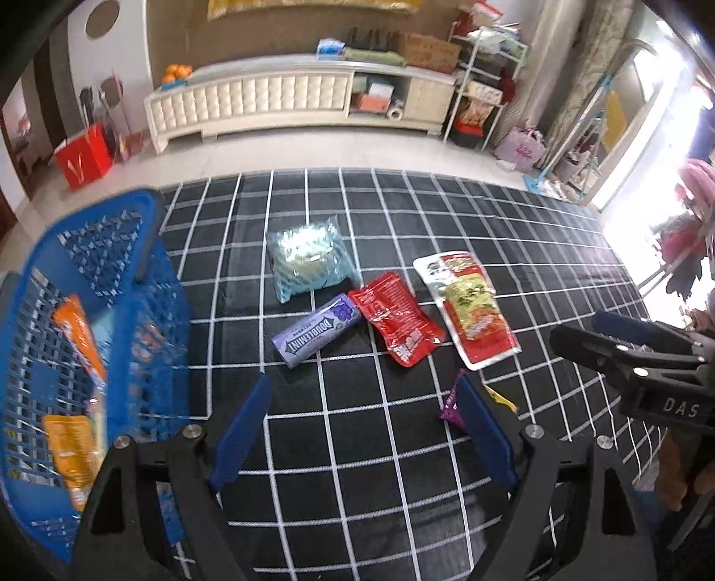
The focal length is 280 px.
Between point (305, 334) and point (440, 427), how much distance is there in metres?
0.14

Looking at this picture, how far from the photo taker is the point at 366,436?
20.6 centimetres

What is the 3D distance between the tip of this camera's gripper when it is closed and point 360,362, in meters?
0.11

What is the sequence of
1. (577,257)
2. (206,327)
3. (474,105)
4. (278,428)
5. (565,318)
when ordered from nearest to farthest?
(278,428), (206,327), (565,318), (577,257), (474,105)

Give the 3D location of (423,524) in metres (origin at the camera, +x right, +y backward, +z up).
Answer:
(0.051, -0.167, -0.186)

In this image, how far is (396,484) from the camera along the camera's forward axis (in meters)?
0.19

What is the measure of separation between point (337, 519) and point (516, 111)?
198.9 cm

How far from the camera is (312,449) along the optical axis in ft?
0.64

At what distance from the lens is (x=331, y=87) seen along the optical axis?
1.10 m

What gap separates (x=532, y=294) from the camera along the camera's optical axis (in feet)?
1.02

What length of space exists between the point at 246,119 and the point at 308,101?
34.6cm

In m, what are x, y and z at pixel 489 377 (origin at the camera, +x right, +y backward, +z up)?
(0.128, -0.246, -0.077)

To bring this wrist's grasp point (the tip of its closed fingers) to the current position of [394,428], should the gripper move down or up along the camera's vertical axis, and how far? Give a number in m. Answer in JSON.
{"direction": "down", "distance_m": 0.073}

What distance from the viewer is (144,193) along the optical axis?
0.465 ft

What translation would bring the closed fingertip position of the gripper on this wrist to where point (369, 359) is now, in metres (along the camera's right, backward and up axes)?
(0.007, -0.111, -0.019)

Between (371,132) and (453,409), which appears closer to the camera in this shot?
(453,409)

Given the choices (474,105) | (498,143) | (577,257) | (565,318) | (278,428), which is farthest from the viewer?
(498,143)

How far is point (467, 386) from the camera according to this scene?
98 millimetres

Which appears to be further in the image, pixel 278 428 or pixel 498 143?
pixel 498 143

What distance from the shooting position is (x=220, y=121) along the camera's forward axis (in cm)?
109.7

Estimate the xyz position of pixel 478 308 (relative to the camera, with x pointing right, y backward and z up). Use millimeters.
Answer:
(121, -265, -8)

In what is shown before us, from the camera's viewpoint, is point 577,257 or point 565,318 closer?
point 565,318

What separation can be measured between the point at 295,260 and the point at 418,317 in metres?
0.13

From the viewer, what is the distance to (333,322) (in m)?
0.23

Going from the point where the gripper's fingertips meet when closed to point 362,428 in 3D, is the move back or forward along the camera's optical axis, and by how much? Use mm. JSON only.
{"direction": "forward", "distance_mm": 78}

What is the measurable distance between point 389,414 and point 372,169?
353 mm

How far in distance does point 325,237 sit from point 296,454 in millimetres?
197
